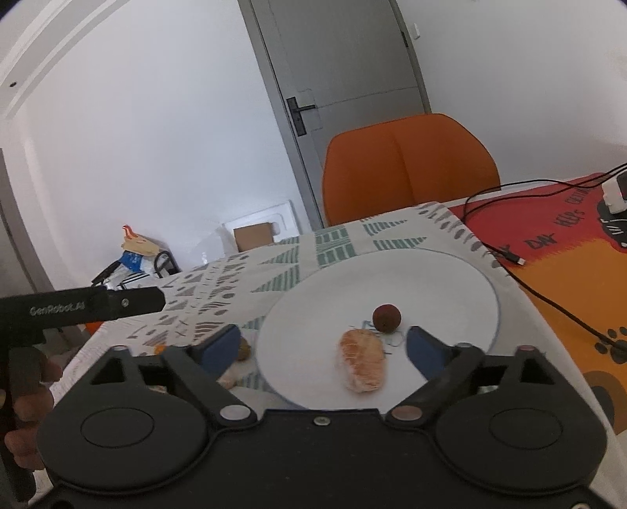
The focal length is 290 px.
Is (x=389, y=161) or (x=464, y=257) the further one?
(x=389, y=161)

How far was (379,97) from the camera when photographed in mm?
1484

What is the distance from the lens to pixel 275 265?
47.0 cm

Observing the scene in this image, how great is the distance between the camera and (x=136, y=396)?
0.177ft

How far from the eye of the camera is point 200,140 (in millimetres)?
1577

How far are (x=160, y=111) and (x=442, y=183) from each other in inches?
67.14

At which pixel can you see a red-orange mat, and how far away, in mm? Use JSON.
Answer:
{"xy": [568, 243], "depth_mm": 285}

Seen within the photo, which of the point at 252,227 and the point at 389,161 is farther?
the point at 252,227

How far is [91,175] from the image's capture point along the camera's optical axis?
1.608 meters

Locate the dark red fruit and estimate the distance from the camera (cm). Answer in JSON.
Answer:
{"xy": [387, 318], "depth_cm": 25.0}

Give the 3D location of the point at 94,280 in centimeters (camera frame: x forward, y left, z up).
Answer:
(170.8, 170.4, -16.1)

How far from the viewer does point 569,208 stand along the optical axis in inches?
13.84

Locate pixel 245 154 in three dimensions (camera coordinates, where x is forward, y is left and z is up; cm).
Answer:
(163.0, 45.2, 62.4)

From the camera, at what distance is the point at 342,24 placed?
1.290 meters

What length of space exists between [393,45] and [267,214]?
1304mm

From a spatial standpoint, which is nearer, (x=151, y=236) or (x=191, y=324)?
(x=191, y=324)

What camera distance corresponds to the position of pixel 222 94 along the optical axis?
1.462 metres

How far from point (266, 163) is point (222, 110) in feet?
1.418

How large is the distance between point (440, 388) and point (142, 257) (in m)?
2.048
